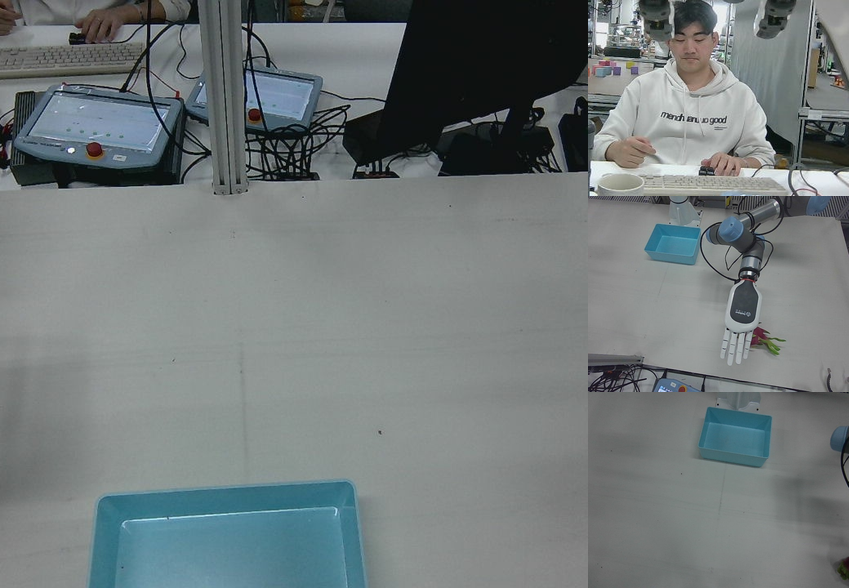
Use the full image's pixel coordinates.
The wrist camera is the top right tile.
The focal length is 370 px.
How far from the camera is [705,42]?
4.061 ft

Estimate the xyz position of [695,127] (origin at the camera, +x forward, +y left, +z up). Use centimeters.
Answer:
(131.6, 8.3, -10.1)

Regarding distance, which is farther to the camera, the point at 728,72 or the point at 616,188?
the point at 728,72

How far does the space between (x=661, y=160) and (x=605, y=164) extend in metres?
0.25

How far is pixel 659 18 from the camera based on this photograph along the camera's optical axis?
0.18 metres

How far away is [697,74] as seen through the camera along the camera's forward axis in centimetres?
133.9

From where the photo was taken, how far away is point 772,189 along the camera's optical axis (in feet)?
3.06

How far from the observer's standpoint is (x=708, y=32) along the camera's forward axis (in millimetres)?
1215

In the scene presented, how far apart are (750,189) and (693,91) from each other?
1.737 feet

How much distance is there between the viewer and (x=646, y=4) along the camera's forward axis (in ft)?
0.56

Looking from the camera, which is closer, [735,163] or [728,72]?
[735,163]

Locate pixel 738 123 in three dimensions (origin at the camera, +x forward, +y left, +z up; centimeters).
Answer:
(136.0, -7.2, -9.2)

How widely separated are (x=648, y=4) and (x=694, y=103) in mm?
1175

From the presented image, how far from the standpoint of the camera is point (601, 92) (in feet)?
6.96

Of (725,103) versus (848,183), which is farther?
(725,103)

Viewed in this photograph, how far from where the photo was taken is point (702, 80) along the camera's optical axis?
1360 mm

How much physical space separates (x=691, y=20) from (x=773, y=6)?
101.9 centimetres
